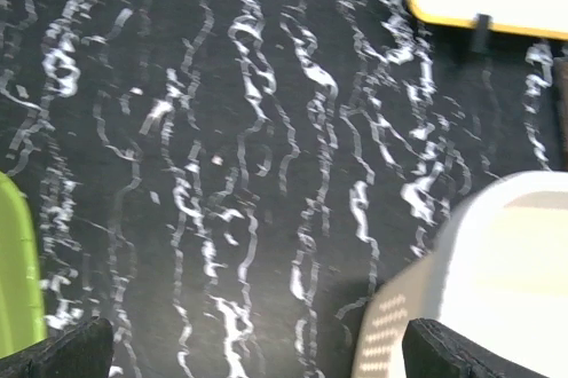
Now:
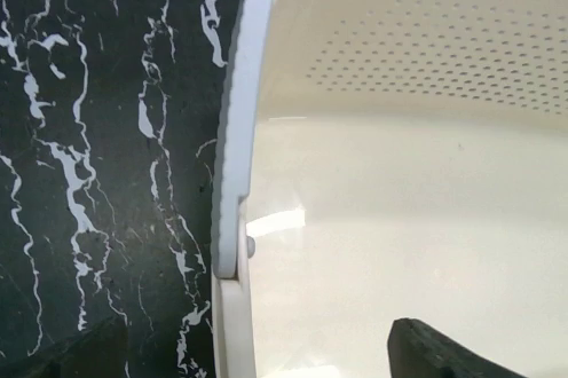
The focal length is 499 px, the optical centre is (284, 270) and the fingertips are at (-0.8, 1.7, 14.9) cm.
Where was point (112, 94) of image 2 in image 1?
[272, 260]
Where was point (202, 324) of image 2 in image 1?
out of view
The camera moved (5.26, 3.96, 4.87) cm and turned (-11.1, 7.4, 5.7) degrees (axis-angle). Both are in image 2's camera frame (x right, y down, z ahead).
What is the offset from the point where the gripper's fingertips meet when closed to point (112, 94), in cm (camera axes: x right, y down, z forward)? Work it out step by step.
Match in image 1: (272, 260)
Lens distortion: small
Without the rotation = (272, 260) rotated by (11.1, -7.4, -5.7) degrees = (200, 166)
Parallax in x = 200 − 112 = 88 px
Pixels from centre = 200 − 284 = -84 px
Depth = (focal length × move right − pixels from centre × move ahead) ÷ parallax = (499 × 5.26 − (-84) × 4.87) ÷ 88 = (2624.74 − (-409.08)) ÷ 88 = 3033.82 ÷ 88 = 34.5 cm
Right of the camera ≈ -12.0 cm
Down from the camera ≈ -12.3 cm
From the fingertips = (right, down, depth) − fingertips = (-12.0, -12.3, 34.5) − (-0.8, 1.7, 14.9) = (-11.2, -14.0, 19.6) cm
Between the fingers? no
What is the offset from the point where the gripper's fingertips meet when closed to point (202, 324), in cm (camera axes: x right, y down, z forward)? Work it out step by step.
Match in image 1: out of view, so can't triangulate
Depth ≈ 34.8 cm
Right of the camera = (x − centre x) × depth ÷ focal length = (202 − 284) × 34.8 ÷ 499 = -5.7 cm
Down from the camera = (y − centre y) × depth ÷ focal length = (324 − 270) × 34.8 ÷ 499 = 3.8 cm
From the fingertips = (right, down, depth) − fingertips = (-5.7, 3.8, 34.8) − (-0.8, 1.7, 14.9) = (-4.9, 2.1, 19.9) cm
Between the fingers? no
